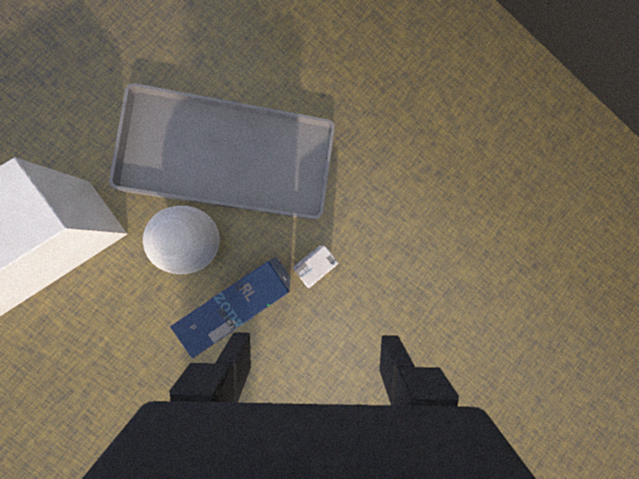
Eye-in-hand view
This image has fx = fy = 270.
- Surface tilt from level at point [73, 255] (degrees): 90°
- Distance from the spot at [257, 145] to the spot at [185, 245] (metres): 0.140 m
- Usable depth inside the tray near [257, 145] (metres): 0.012 m
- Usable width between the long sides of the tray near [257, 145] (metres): 0.106 m
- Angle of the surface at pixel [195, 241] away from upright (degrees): 51°
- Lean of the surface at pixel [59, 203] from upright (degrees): 0°
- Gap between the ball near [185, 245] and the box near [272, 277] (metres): 0.030 m
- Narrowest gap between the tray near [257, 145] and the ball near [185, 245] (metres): 0.013 m
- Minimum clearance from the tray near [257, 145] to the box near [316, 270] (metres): 0.030 m
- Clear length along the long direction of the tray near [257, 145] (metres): 0.216 m
